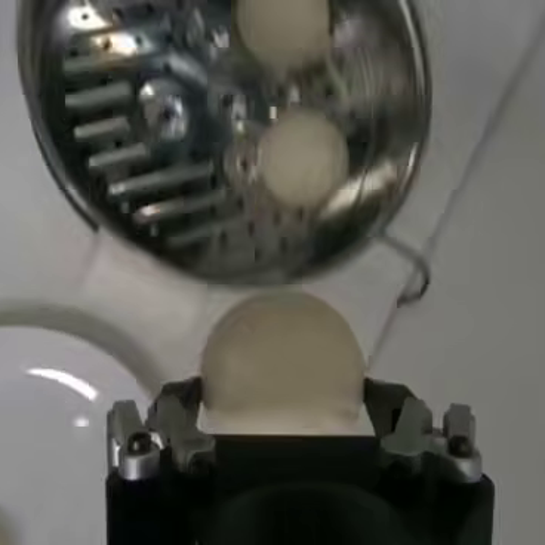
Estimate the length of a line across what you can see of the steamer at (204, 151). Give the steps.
True span ≈ 27.8 cm
Edges: (42, 151), (422, 151)
Span in the image = 422 - 42 = 380 px
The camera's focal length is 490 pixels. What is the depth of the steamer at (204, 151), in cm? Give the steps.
Distance from the camera = focal length × true span / span in the image = 490 × 27.8 / 380 = 35.8 cm
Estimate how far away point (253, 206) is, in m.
0.401
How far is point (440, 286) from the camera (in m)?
0.654
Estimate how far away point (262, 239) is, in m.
0.403
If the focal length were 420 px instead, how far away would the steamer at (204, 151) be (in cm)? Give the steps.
Distance from the camera = focal length × true span / span in the image = 420 × 27.8 / 380 = 30.7 cm
